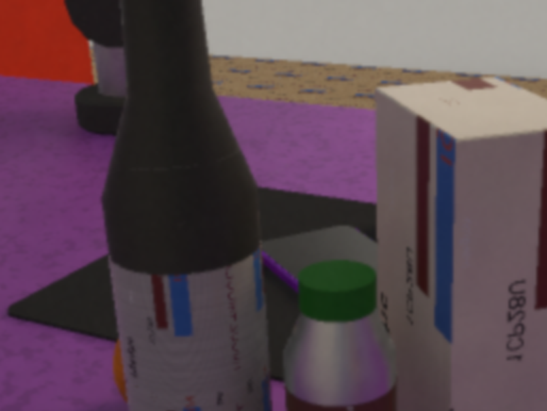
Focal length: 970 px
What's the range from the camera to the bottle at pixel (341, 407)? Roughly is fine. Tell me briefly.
In camera coordinates, the bottle at pixel (341, 407) has a depth of 36cm.

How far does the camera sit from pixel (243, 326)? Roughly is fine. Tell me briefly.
The estimated depth of pixel (243, 326) from the camera is 38cm.

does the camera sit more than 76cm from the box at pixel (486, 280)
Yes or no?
No.

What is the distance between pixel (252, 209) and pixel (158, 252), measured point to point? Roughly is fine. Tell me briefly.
Measured point to point, pixel (252, 209) and pixel (158, 252) are 4cm apart.

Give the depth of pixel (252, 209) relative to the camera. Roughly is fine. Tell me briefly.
Pixel (252, 209) appears at a camera distance of 37cm.

